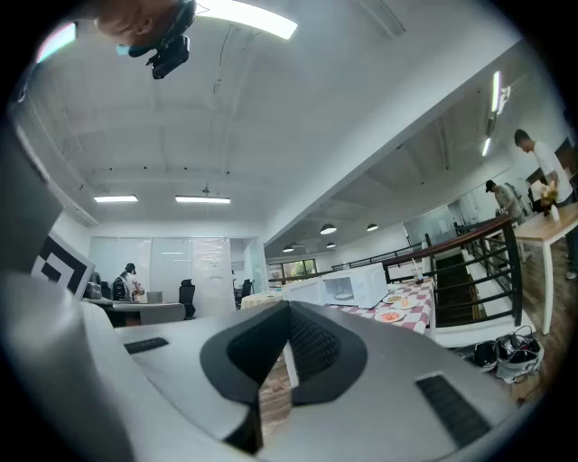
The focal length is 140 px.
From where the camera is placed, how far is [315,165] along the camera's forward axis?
217.6cm

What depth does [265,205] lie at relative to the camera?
13.344ft

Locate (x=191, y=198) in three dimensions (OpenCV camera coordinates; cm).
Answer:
(-196.2, -68.1, 240.4)

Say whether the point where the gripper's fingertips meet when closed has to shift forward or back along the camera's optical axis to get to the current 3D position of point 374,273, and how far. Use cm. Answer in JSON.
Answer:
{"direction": "forward", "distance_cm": 68.1}

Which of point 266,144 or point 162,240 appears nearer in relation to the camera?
point 266,144

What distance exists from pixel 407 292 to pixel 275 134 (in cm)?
293.7

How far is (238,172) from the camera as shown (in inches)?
118.63

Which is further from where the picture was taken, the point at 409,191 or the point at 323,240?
the point at 323,240

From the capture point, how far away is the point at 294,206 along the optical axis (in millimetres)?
2760

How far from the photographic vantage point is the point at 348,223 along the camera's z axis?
5.19m

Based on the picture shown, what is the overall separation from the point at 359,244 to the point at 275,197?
359.2 cm

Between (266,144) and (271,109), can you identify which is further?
(266,144)

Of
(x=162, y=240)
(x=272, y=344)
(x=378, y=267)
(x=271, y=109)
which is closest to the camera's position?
(x=272, y=344)

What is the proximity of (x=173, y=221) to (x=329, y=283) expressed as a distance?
4.12 meters

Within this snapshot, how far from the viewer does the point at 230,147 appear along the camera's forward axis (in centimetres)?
233.7

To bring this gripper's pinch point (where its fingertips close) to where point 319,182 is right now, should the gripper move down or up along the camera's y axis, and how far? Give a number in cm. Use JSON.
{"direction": "up", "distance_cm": 86.2}

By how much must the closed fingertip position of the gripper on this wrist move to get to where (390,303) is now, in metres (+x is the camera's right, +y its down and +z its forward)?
(0.633, 0.384, 0.553)

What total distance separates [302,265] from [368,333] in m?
5.19

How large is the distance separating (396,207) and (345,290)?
14.631 ft

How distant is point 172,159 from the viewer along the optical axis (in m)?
2.15

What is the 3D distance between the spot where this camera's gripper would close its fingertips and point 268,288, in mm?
3993

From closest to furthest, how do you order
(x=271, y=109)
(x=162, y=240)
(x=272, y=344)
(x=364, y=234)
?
(x=272, y=344), (x=271, y=109), (x=162, y=240), (x=364, y=234)

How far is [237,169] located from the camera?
2.90 meters

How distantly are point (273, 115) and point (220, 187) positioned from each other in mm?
2113

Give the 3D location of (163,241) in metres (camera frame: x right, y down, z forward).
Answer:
(-3.283, 0.241, 2.863)

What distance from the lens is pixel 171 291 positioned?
2571mm

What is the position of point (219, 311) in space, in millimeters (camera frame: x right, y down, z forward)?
(-1734, 2027, 2968)
